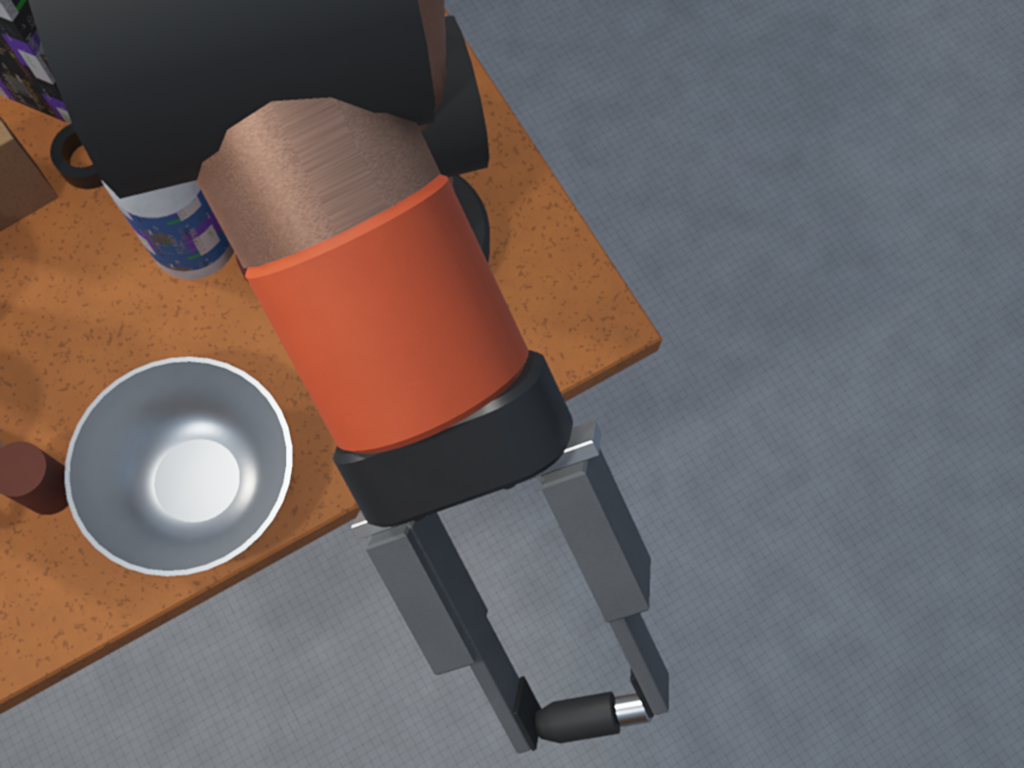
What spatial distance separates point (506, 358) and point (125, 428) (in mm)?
511

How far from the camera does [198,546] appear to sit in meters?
0.784

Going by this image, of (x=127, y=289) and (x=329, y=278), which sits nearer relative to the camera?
(x=329, y=278)

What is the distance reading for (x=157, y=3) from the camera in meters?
0.304

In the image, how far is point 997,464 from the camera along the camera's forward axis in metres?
1.790

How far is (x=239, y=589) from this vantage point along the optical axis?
171.0cm

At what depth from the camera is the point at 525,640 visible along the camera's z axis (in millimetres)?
1694

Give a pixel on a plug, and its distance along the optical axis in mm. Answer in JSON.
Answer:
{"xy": [589, 717], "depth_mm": 425}

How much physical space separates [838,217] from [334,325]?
170.7 centimetres

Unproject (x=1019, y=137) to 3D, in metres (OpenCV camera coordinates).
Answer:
(0.877, -0.426, 1.975)

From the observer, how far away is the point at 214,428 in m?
0.817

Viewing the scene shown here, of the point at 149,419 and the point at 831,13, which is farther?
the point at 831,13

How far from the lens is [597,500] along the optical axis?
379mm

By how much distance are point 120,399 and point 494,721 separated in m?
1.022

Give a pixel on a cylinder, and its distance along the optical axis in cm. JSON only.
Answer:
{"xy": [32, 478], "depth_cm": 74.9}

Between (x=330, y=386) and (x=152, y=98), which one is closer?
(x=152, y=98)

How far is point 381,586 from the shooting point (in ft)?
5.627

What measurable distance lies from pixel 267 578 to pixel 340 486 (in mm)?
963

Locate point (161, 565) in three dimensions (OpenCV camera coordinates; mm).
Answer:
(-232, 120, 757)
